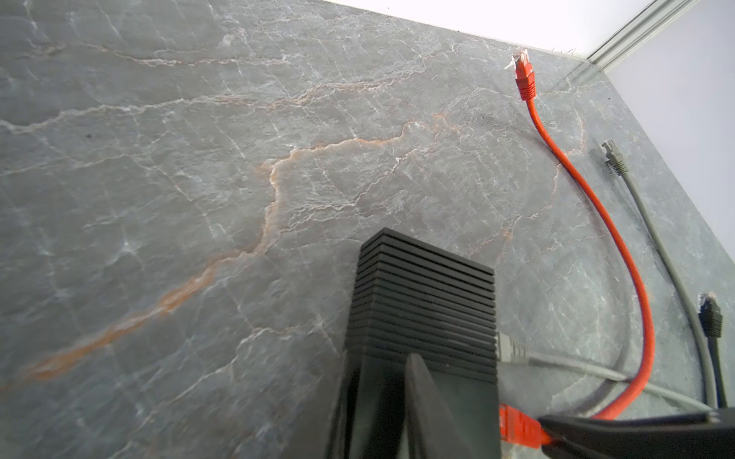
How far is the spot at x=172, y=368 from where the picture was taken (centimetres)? 9.2 cm
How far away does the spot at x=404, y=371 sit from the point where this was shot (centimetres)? 9.2 cm
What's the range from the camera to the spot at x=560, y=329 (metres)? 0.180 m
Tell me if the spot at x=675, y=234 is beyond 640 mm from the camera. nope
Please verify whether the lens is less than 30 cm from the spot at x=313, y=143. yep
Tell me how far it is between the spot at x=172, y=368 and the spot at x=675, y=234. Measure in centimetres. 52.1 cm
